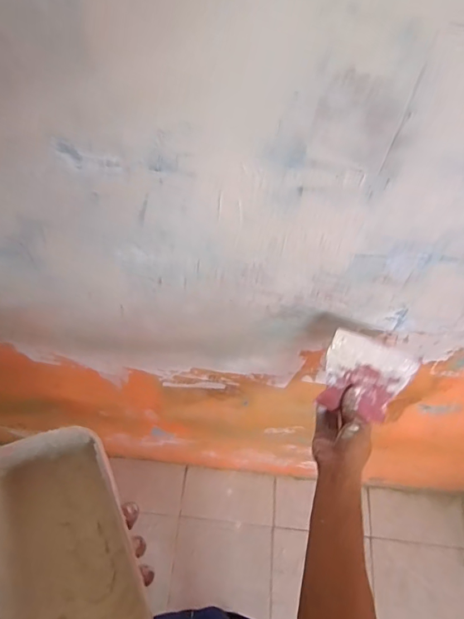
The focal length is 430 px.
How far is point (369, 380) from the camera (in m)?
0.568
